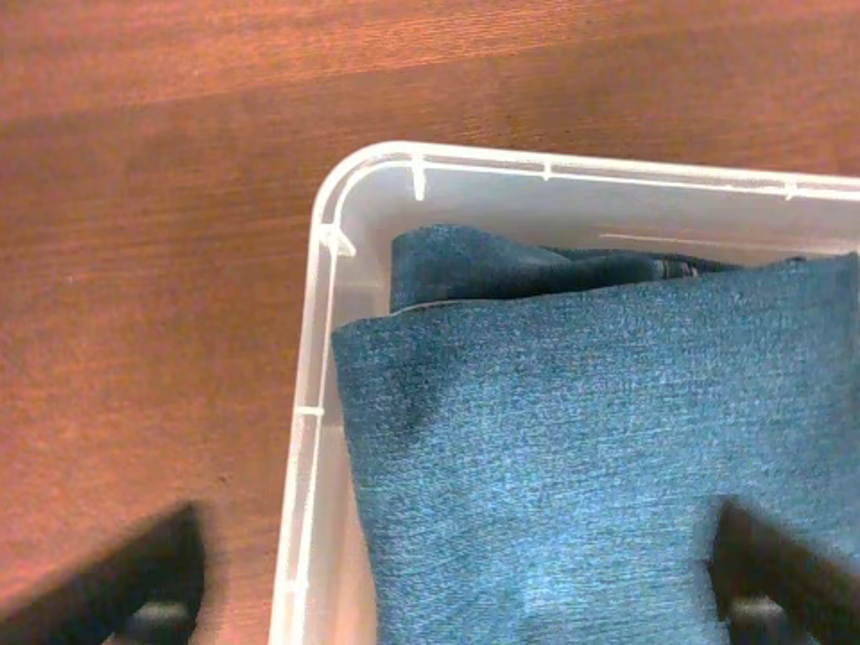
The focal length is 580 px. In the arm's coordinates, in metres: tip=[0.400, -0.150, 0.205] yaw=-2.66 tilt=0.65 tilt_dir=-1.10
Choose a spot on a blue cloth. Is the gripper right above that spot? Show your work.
Blue cloth: at (559, 412)
Where the gripper would land: (458, 486)
Gap right in the image ≈ 0.031 m
Gap up in the image ≈ 0.023 m
Image right, in the arm's axes = (cos(yaw), sin(yaw)) = (cos(-2.66), sin(-2.66)) = (-0.886, -0.463)
Image up, in the arm's axes = (-sin(yaw), cos(yaw)) = (0.463, -0.886)
Move = gap right × image right + gap up × image up = 0.031 × (-0.886, -0.463) + 0.023 × (0.463, -0.886) = (-0.017, -0.035) m
New position = tip + move = (0.400, -0.150) + (-0.017, -0.035) = (0.383, -0.185) m
Distance to move = √((-0.017)² + (-0.035)²) = 0.039 m
Lined up (within 0.02 m)? 0.039 ≥ 0.02, so no
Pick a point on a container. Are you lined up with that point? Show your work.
Container: at (660, 203)
Where the gripper would land: (458, 486)
Gap right in the image ≈ 0.074 m
Gap up in the image ≈ 0.102 m
Image right, in the arm's axes = (cos(yaw), sin(yaw)) = (cos(-2.66), sin(-2.66)) = (-0.886, -0.463)
Image up, in the arm's axes = (-sin(yaw), cos(yaw)) = (0.463, -0.886)
Move = gap right × image right + gap up × image up = 0.074 × (-0.886, -0.463) + 0.102 × (0.463, -0.886) = (-0.018, -0.125) m
New position = tip + move = (0.400, -0.150) + (-0.018, -0.125) = (0.382, -0.275) m
Distance to move = √((-0.018)² + (-0.125)²) = 0.126 m
Lined up (within 0.02 m)? 0.126 ≥ 0.02, so no
